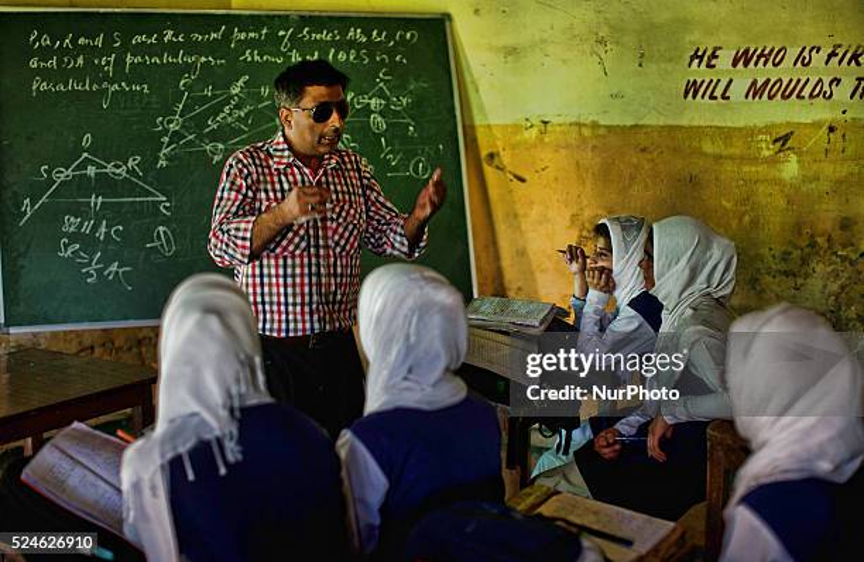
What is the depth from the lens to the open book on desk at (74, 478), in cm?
191.6
